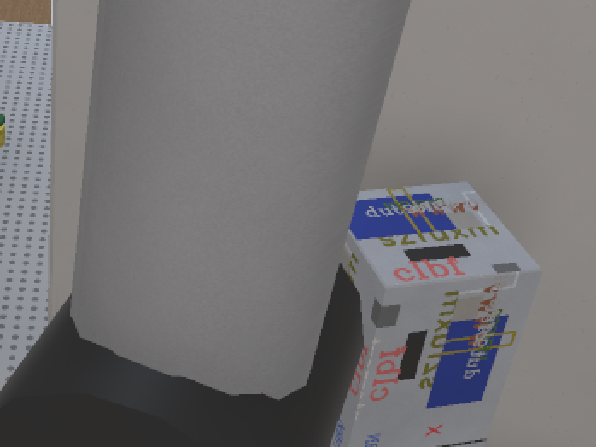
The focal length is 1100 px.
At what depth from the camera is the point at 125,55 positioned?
25.7 centimetres

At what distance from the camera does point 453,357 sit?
0.47 meters

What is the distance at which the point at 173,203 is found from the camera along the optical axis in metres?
0.27

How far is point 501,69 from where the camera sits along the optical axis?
48.2 centimetres

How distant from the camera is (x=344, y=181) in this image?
0.919 ft

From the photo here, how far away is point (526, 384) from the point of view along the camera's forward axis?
57.8cm

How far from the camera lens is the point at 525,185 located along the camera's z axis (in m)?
0.51

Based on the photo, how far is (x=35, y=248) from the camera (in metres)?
0.72
